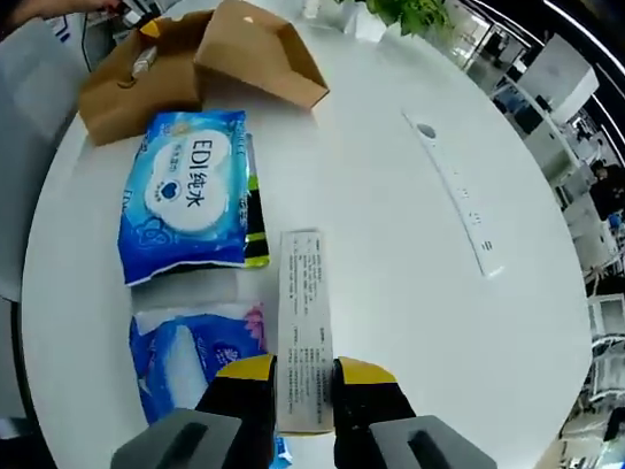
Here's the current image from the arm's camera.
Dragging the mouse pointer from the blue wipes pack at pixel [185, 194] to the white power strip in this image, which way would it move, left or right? Right.
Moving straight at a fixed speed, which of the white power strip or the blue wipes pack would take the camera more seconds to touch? The white power strip.
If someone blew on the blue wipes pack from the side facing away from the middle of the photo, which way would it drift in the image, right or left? Right.
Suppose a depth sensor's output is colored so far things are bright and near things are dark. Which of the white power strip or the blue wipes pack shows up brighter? The white power strip.
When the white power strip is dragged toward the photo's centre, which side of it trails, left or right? Right.
